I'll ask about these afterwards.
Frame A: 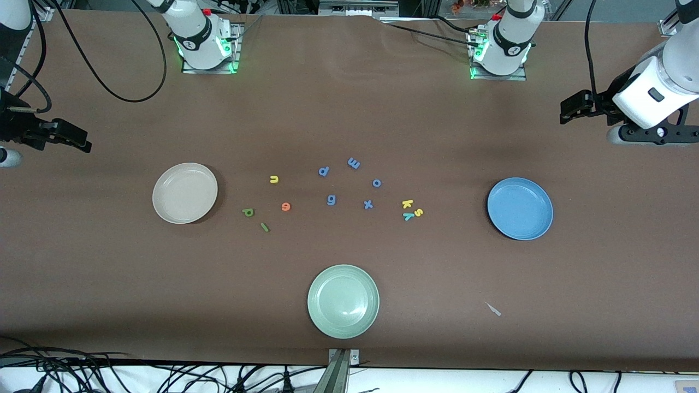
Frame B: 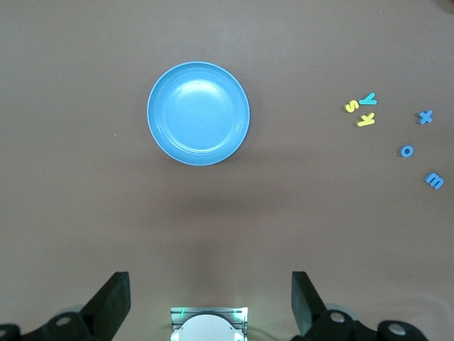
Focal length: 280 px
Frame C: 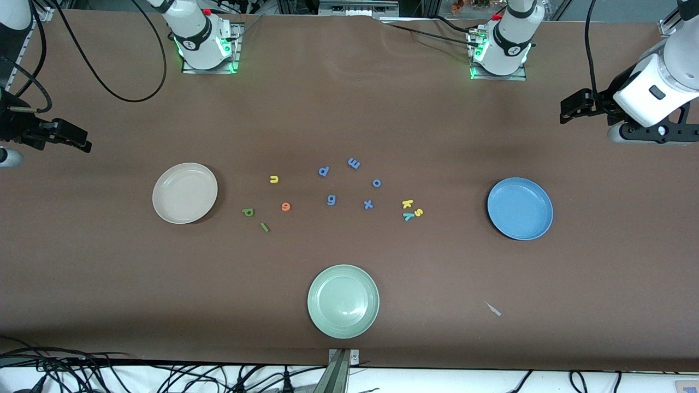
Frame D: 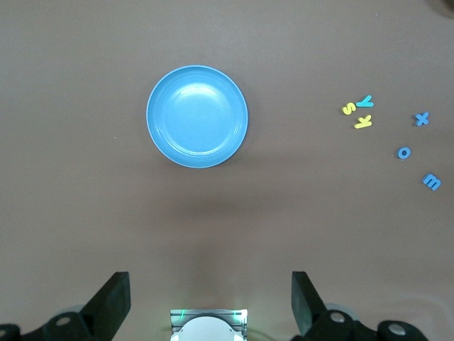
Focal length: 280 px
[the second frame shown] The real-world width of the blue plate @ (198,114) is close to 19.8 cm.
